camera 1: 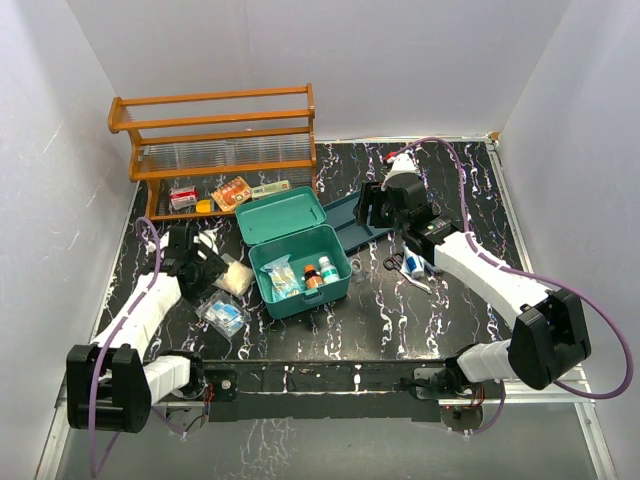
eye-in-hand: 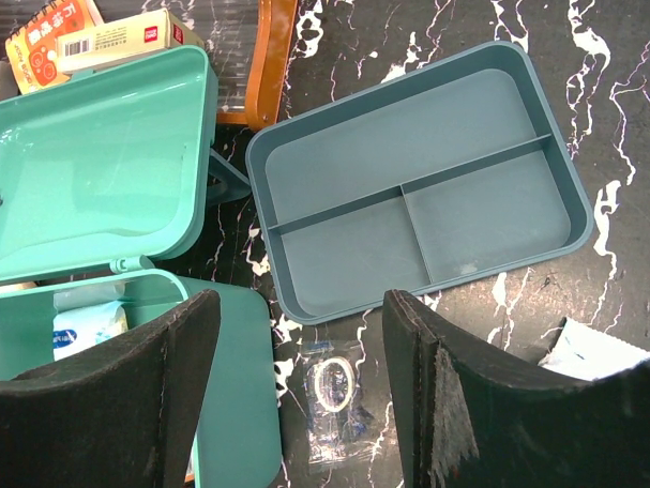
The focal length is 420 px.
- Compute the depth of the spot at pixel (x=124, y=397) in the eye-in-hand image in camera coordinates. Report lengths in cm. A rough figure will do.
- 8 centimetres.
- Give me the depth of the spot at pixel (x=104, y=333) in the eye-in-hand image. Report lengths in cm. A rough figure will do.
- 33 centimetres.
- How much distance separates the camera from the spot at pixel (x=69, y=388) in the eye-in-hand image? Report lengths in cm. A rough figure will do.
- 6 centimetres.
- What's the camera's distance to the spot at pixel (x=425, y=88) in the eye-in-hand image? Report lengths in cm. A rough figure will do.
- 32 centimetres.
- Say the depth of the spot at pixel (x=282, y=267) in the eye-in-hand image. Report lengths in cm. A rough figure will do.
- 33 centimetres.
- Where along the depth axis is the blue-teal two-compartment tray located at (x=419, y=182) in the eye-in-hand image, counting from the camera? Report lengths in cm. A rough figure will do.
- 31 centimetres.
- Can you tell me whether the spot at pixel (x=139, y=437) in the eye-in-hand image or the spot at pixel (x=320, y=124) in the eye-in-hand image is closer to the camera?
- The spot at pixel (x=139, y=437) in the eye-in-hand image.
